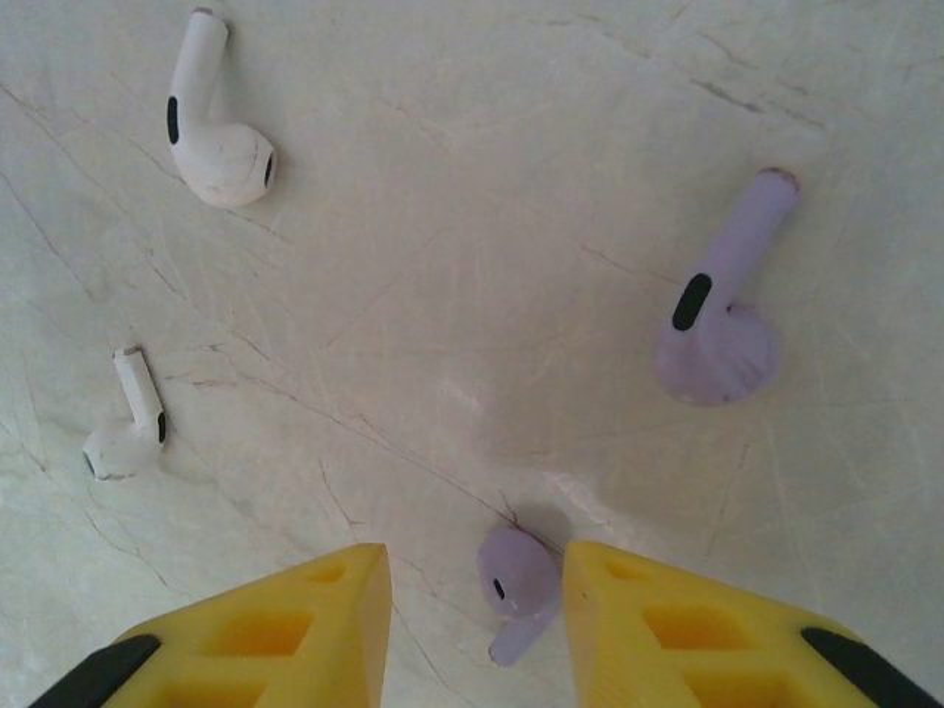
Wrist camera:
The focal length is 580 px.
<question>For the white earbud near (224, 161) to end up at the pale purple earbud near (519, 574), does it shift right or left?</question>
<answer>right</answer>
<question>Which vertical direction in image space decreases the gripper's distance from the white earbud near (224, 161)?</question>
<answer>up</answer>
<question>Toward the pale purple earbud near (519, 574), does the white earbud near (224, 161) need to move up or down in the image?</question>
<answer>down</answer>
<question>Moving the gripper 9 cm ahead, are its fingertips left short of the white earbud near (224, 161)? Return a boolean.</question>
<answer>False</answer>
